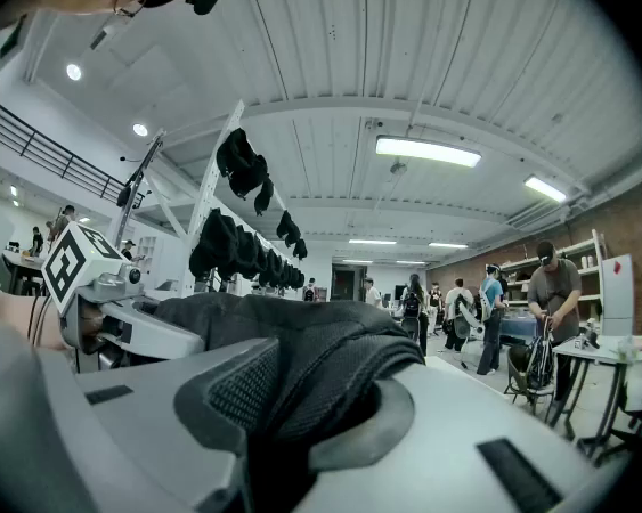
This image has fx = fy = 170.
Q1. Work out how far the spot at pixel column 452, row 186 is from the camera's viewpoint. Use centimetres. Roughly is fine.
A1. 238 centimetres

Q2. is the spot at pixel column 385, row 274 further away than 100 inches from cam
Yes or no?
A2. Yes

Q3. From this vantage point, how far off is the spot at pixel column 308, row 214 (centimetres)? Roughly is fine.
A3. 388 centimetres

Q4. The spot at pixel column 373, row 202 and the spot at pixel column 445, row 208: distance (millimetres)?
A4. 1476 millimetres

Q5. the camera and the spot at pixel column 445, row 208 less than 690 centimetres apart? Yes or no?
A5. Yes

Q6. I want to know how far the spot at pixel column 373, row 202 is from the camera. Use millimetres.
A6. 3079 millimetres

